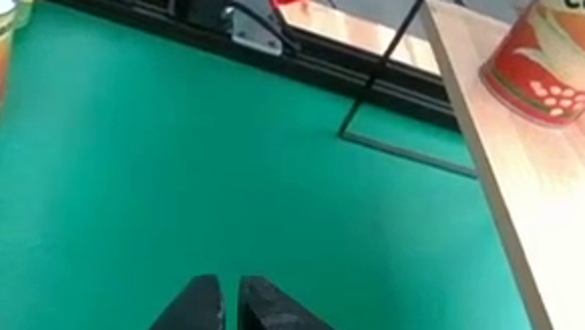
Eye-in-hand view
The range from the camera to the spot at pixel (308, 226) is 51 cm.
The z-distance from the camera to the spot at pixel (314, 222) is 52 cm.
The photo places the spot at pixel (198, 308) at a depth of 9 cm.
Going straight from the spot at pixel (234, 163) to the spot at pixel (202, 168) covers 3 cm.
